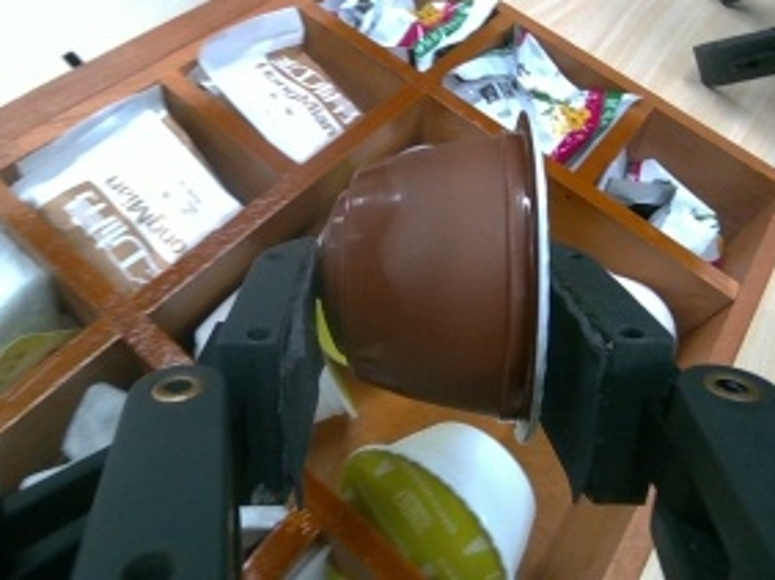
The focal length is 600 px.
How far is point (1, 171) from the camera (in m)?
0.16
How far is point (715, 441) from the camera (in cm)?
5.9
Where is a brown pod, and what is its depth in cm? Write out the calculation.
Pixel: (432, 251)
Edge pixels: (322, 274), (537, 274)
Size in the image = 537 − 322 = 215 px
Actual size ≈ 3.3 cm
Depth = focal length × actual size / size in the image = 600 × 3.3 / 215 = 9.2 cm
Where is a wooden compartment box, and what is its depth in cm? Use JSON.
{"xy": [133, 339], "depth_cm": 14.2}
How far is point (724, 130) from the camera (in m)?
0.31
